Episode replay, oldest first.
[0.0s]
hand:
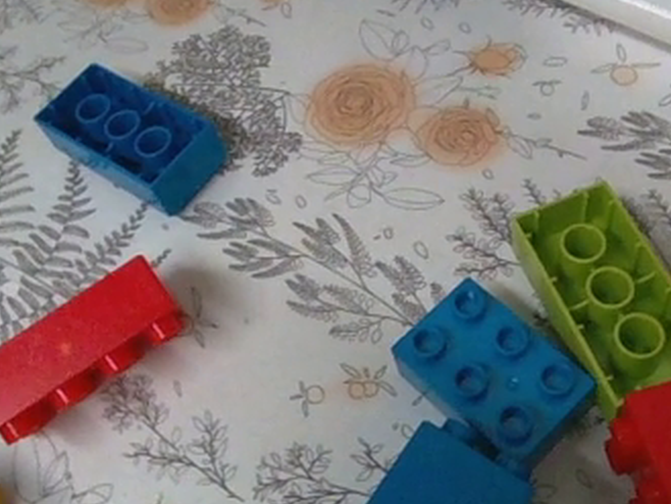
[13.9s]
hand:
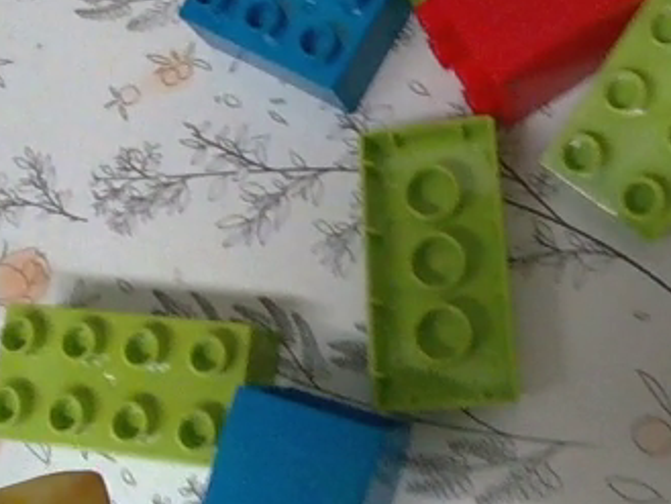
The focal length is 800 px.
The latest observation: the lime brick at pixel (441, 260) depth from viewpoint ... 7.0 in
